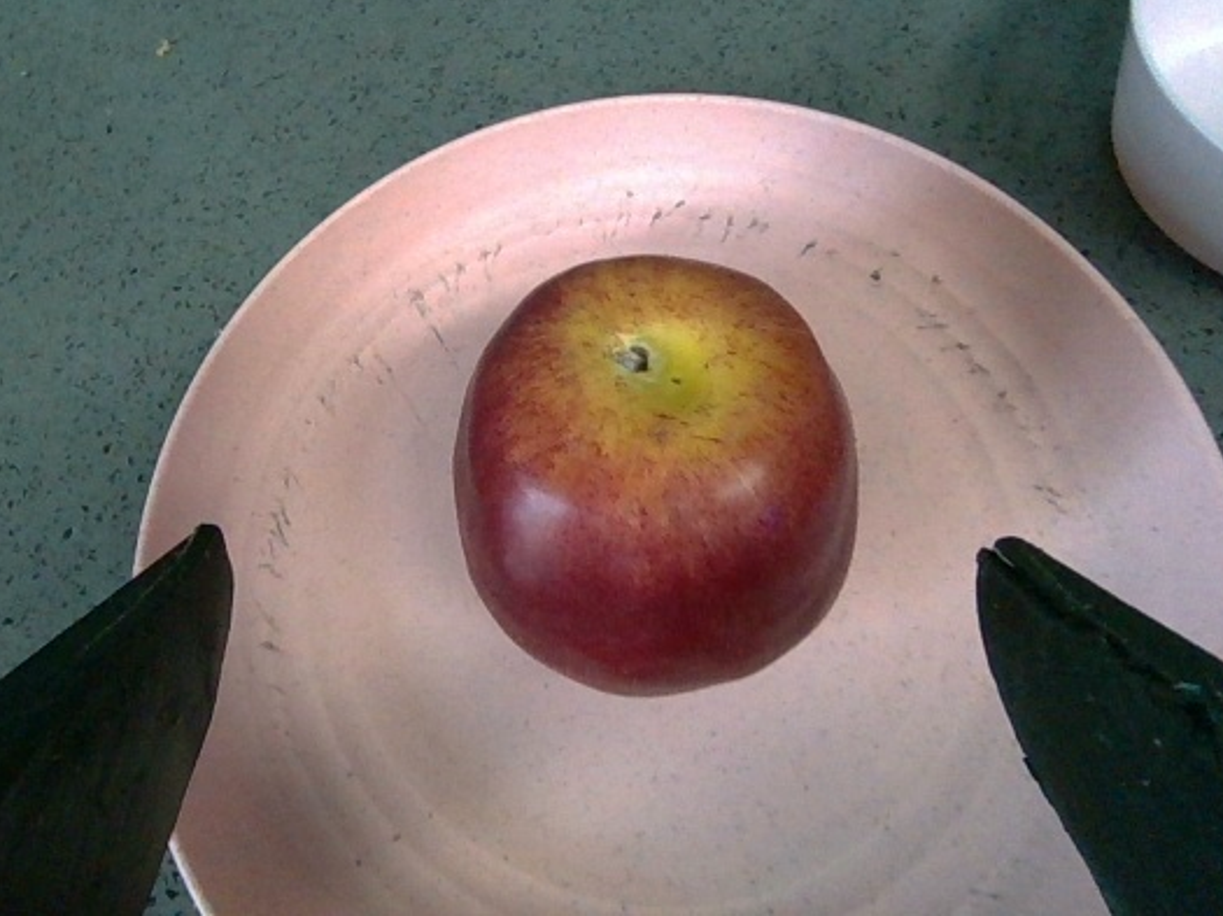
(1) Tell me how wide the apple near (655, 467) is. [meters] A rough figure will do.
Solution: Maybe 0.07 meters.
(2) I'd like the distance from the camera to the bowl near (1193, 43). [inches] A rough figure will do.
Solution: I'd say 10 inches.
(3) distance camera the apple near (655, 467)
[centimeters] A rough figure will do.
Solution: Maybe 14 centimeters.
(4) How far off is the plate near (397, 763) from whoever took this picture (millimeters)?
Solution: It's about 199 millimeters away.
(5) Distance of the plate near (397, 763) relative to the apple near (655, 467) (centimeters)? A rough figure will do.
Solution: It comes to 10 centimeters.
